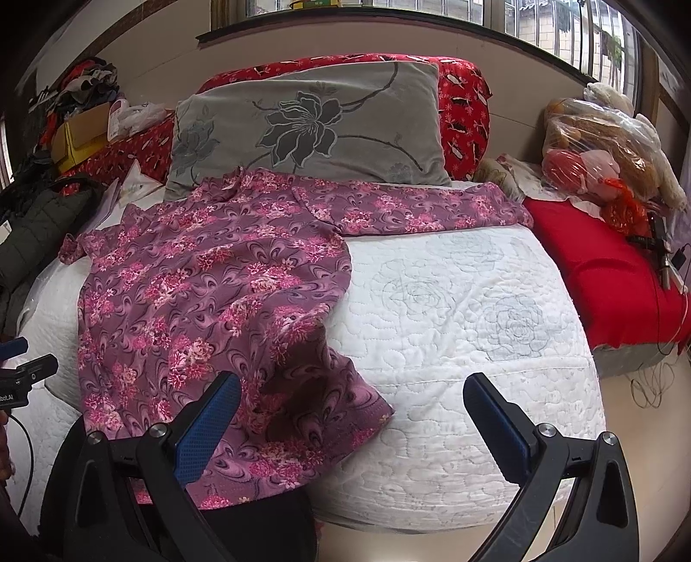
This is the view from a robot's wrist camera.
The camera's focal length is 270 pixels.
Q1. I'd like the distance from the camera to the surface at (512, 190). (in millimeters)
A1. 568 mm.

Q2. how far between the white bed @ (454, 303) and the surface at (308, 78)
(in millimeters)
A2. 470 mm.

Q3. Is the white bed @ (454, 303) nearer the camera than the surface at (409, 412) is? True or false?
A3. False.

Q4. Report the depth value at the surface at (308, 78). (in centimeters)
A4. 37.4 cm.

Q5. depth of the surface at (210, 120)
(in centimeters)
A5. 39.9 cm.

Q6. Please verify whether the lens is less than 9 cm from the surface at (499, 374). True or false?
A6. False.

